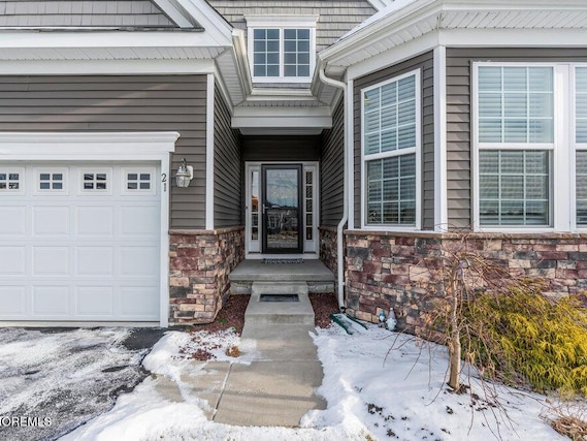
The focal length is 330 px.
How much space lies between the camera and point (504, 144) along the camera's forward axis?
148 inches

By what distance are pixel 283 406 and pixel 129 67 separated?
4.33 meters

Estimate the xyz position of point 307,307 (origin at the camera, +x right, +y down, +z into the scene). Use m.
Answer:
(0.19, 1.18, 4.53)

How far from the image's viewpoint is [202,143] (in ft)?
14.2

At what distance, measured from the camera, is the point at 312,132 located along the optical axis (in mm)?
6781

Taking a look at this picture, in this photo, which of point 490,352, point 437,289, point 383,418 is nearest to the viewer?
point 383,418

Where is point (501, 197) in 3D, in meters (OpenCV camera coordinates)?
(2.30, -0.25, 3.78)

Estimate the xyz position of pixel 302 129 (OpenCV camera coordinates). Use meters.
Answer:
(0.17, -1.77, 6.48)

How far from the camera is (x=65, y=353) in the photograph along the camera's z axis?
347 centimetres

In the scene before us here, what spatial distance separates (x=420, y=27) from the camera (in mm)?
3709

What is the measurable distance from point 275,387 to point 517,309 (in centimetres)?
232

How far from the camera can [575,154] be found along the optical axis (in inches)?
149

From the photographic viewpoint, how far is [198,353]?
3413 millimetres

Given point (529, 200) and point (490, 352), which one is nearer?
point (490, 352)

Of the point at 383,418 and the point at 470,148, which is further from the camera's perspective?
the point at 470,148

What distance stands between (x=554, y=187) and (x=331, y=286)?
3131mm

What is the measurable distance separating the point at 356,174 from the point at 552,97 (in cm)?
225

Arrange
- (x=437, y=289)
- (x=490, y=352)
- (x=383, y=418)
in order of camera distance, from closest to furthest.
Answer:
(x=383, y=418) < (x=490, y=352) < (x=437, y=289)

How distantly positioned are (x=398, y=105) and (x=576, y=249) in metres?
2.48

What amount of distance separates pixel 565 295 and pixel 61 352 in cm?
547

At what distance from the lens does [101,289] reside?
4.33m

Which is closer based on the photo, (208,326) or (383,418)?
(383,418)

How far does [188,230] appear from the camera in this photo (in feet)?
13.9
